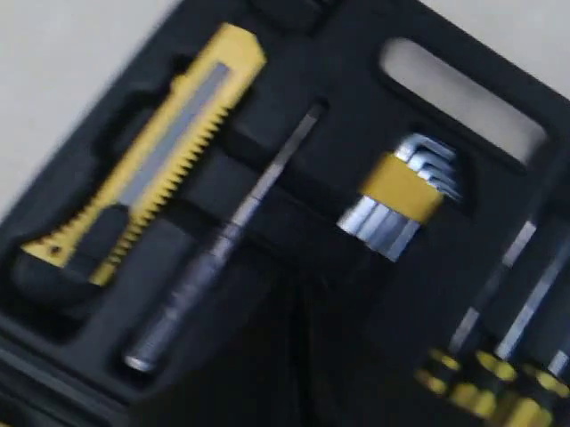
Give me the depth of the spot at pixel (72, 310).
0.184 m
Checking: how far is the spot at pixel (445, 271) from my camera right now?
0.203 m
Identify the one closer to the camera: the spot at pixel (289, 290) or the spot at pixel (181, 41).
the spot at pixel (289, 290)
how far away is the spot at pixel (181, 41) from the spot at pixel (445, 271)
0.158 m
How much distance lies between the spot at pixel (500, 185) and the spot at pixel (538, 206), point to point?
0.019 m
how far away is the spot at pixel (109, 260) from the spot at pixel (289, 290)
0.113 m
